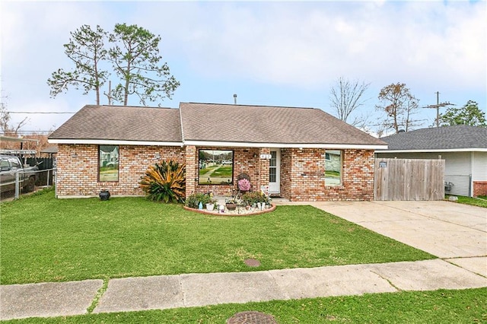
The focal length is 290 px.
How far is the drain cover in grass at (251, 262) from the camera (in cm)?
509.0
